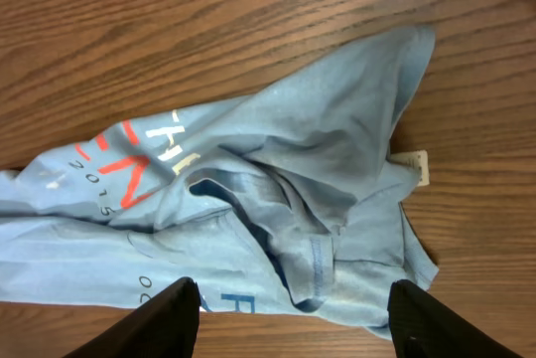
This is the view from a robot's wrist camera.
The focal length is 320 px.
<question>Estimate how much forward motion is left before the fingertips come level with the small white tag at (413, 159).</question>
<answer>Estimated 13.6 cm.</answer>
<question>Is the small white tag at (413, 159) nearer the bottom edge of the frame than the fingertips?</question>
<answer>No.</answer>
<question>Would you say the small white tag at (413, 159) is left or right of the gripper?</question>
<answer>The small white tag at (413, 159)? right.</answer>
